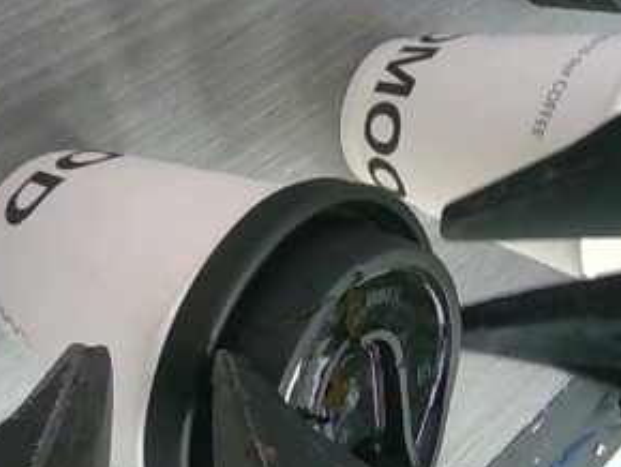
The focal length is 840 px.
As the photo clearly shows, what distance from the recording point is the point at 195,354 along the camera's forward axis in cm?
15.4

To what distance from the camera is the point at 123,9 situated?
0.828 feet

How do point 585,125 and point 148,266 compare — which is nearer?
point 148,266

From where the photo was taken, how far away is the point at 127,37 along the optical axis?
25.6 cm

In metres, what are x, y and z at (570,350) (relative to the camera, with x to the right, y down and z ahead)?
(0.061, 0.028, 0.212)

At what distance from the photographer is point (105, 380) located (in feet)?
0.42

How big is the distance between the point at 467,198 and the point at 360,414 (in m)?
0.07

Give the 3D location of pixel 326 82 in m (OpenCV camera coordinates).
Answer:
(0.005, -0.057, 0.325)

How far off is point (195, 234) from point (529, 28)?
28.6 centimetres

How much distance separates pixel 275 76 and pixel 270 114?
0.54 inches

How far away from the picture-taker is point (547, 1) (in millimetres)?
398

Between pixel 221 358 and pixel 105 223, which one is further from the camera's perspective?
pixel 105 223

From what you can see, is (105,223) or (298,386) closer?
(298,386)

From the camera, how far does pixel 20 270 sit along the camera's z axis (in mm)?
210

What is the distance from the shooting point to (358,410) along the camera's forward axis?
0.585 ft

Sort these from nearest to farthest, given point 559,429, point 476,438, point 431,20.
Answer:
point 431,20 → point 476,438 → point 559,429

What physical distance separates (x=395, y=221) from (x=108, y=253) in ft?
0.21

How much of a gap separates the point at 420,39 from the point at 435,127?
47 millimetres

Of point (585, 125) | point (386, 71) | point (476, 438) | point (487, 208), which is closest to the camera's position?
point (487, 208)

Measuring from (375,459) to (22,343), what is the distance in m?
0.10

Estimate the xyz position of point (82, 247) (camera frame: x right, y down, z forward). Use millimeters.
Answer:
(-54, 3, 192)

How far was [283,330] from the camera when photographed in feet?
0.51

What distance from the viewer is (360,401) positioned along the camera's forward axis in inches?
7.02
